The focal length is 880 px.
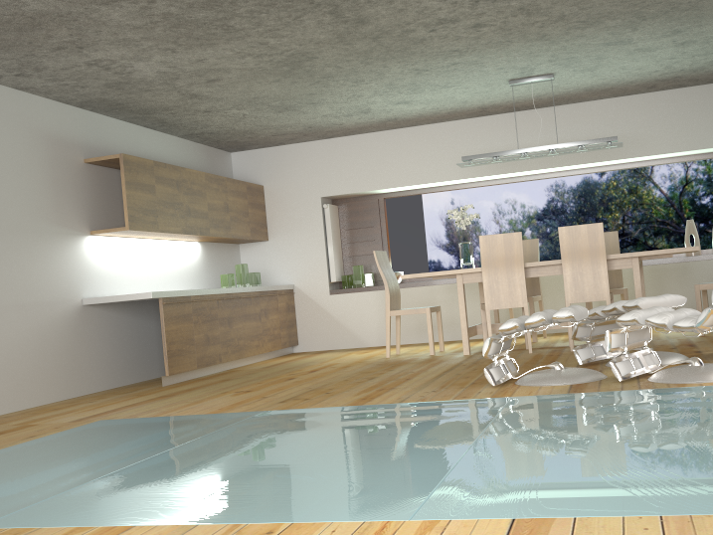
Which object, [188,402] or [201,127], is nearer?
[188,402]

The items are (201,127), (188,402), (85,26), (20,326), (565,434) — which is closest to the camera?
(565,434)

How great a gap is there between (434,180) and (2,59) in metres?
5.07

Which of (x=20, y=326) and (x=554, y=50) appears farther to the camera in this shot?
(x=554, y=50)

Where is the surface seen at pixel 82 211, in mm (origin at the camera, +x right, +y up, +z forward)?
(-2338, 478, 7562)

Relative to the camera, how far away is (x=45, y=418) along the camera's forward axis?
231 inches

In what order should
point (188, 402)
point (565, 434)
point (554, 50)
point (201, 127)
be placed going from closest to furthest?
point (565, 434) → point (188, 402) → point (554, 50) → point (201, 127)

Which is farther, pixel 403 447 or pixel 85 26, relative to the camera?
pixel 85 26

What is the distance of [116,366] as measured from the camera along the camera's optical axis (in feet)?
25.7

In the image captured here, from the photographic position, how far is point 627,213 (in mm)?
9716

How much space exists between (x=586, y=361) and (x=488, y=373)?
104 centimetres

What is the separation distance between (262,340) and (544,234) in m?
3.40

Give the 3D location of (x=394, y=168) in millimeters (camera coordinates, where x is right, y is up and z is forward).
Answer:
(432, 1126, 10045)

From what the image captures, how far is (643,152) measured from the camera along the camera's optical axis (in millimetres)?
9261

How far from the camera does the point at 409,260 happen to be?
10434 mm

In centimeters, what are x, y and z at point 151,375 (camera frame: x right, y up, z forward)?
(-194, -102, 838)

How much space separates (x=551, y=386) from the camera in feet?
16.5

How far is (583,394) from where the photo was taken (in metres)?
4.57

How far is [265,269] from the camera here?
34.4 ft

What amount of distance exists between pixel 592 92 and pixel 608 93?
23 centimetres

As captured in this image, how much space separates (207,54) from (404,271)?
184 inches

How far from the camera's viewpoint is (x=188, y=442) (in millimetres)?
4227

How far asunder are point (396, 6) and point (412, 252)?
4.98 meters
